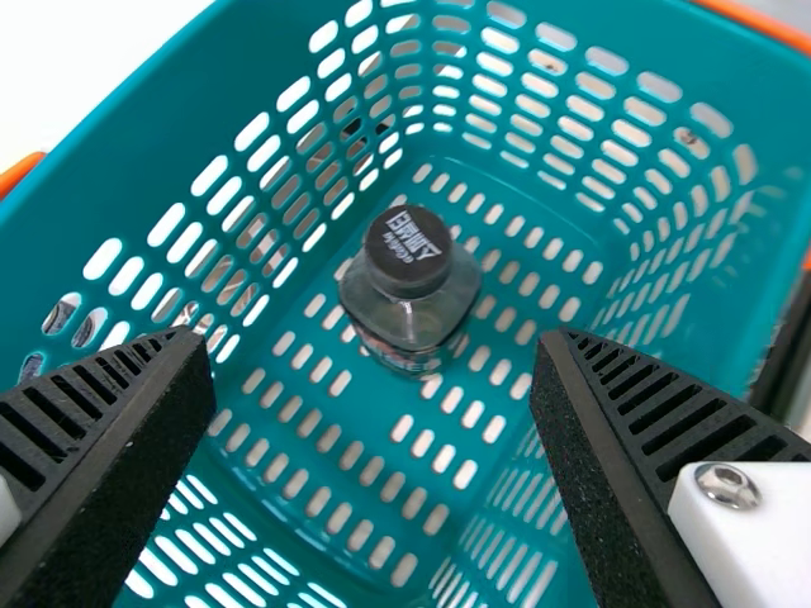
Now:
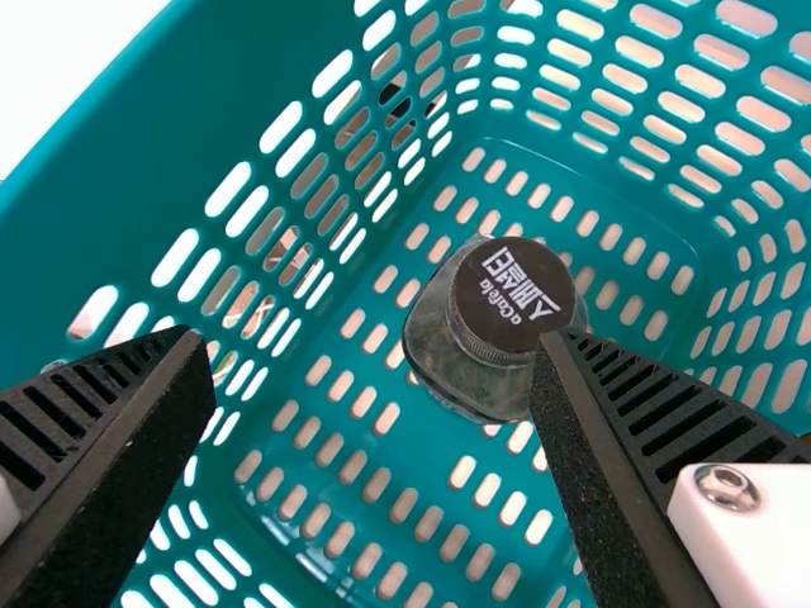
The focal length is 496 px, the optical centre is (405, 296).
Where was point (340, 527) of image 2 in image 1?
[296, 474]
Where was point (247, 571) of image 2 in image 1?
[214, 501]
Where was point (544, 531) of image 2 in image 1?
[469, 478]
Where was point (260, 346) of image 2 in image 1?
[233, 314]
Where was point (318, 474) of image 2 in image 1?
[279, 429]
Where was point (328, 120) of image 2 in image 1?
[291, 130]
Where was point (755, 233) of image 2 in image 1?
[641, 230]
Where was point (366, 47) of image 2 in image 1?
[321, 75]
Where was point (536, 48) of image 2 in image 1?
[464, 82]
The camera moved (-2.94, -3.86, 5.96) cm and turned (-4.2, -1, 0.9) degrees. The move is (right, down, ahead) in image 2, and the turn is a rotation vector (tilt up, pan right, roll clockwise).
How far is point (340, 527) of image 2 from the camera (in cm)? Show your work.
Match in image 1: (296, 474)
Lens distortion: small
Corrected for the turn = (296, 474) rotated by (4.2, 1, -0.9) degrees = (310, 435)
Shift in y = 435 - 527 = -92 px
Pixels from centre = 435 - 296 = 139 px
Depth = (focal length * move down - pixels from centre * move ahead) / shift = (496 * (-3.86) - 139 * 5.96) / (-92) = (-1914.56 - 828.44) / (-92) = -2743 / (-92) = 29.8 cm
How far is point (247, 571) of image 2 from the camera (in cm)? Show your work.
Match in image 1: (214, 501)
Lens distortion: small
Corrected for the turn = (214, 501) rotated by (4.2, 1, -0.9) degrees = (232, 461)
Shift in y = 461 - 571 = -110 px
Pixels from centre = 461 - 296 = 165 px
Depth = (focal length * move down - pixels from centre * move ahead) / shift = (496 * (-3.86) - 165 * 5.96) / (-110) = (-1914.56 - 983.4) / (-110) = -2897.96 / (-110) = 26.3 cm
